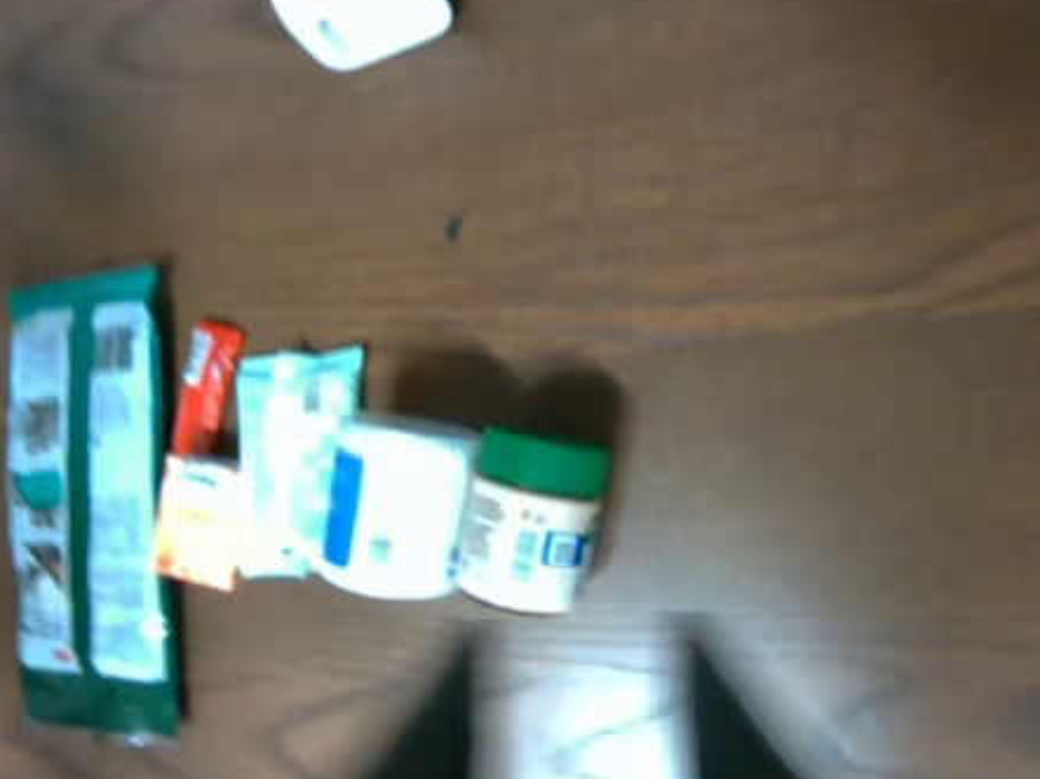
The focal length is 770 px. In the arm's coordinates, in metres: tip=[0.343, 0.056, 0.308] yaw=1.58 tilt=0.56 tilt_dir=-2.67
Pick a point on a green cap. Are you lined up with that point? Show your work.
Green cap: pixel (545, 465)
Going straight down, the gripper lands at: (733, 508)
Gap right in the picture ~ -0.084 m
Gap up in the picture ~ 0.023 m
Picture right, in the arm's axes = (cos(yaw), sin(yaw)) = (cos(1.58), sin(1.58)) = (-0.009, 1.000)
Picture up, in the arm's axes = (-sin(yaw), cos(yaw)) = (-1.000, -0.009)
Move = gap right * picture right + gap up * picture up = -0.084 * (-0.009, 1.000) + 0.023 * (-1.000, -0.009) = (-0.022, -0.084) m
New position = tip + move = (0.343, 0.056) + (-0.022, -0.084) = (0.321, -0.028) m
Distance to move = sqrt((-0.022)**2 + (-0.084)**2) = 0.087 m
Lined up (within 0.02 m)? 0.087 >= 0.02, so no
